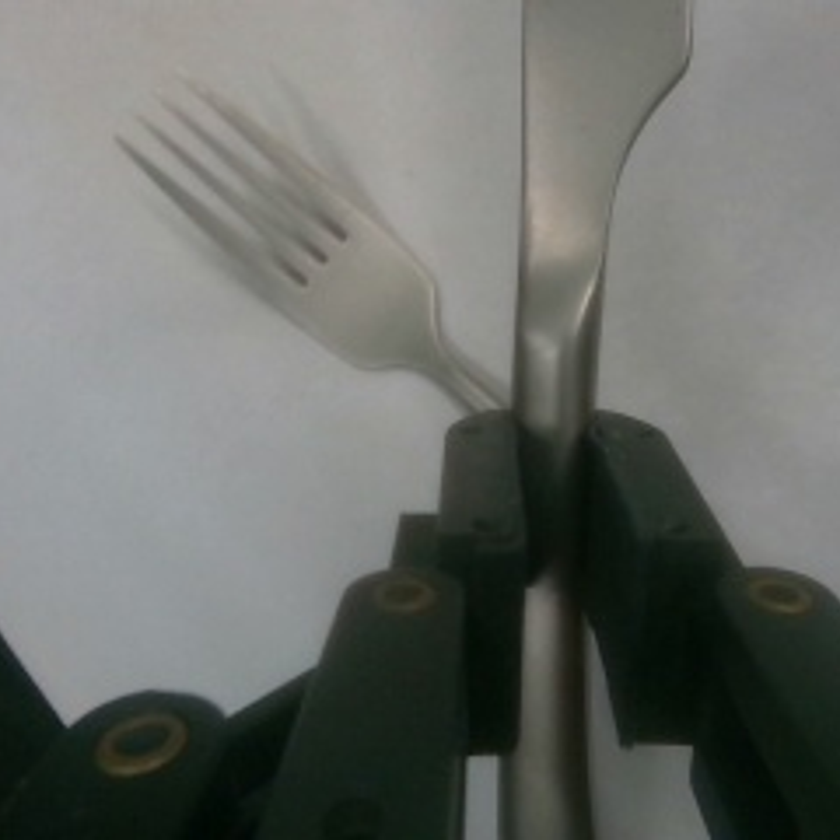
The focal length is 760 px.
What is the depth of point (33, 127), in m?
0.166
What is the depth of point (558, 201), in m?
0.092
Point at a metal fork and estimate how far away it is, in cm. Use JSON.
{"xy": [327, 260], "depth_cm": 14.8}
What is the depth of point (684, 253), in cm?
13.9
